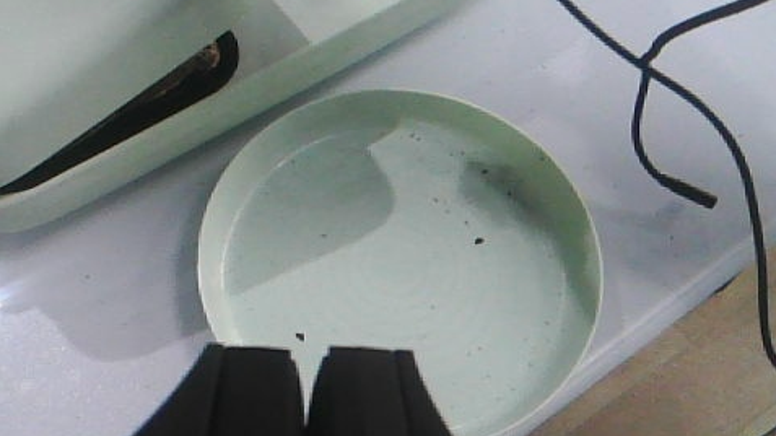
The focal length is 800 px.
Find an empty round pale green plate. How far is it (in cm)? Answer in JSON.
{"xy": [262, 187], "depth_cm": 39.8}
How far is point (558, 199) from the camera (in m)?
0.39
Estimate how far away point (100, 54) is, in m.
0.30
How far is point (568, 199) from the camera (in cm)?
38.2
